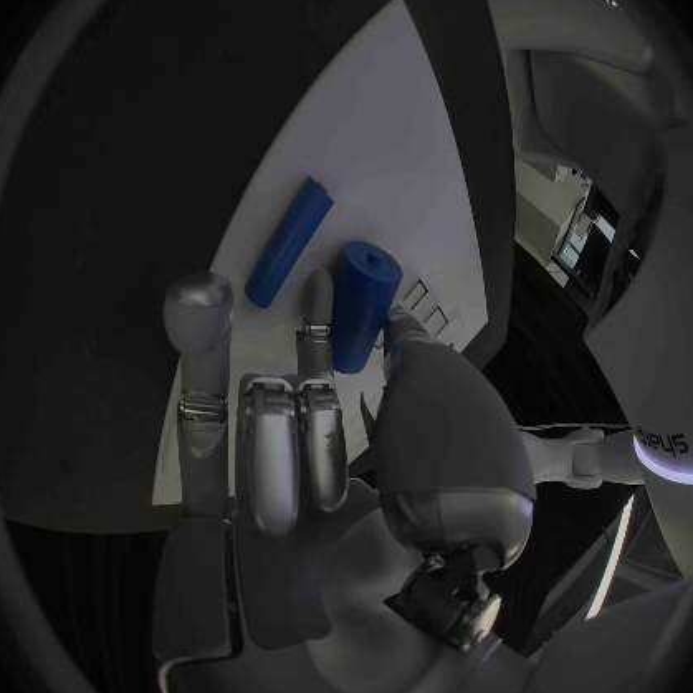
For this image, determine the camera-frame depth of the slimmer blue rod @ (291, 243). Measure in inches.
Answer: 3.5 inches, roughly.
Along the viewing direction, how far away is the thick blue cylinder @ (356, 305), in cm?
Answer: Roughly 11.0 centimeters.
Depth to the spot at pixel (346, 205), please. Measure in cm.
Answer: It's about 10.3 centimeters away.
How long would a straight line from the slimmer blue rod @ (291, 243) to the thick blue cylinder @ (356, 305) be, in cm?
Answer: Looks like 3.9 centimeters.
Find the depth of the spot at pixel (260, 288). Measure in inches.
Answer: Estimated at 3.7 inches.
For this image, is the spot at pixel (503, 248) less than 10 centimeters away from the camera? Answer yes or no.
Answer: no
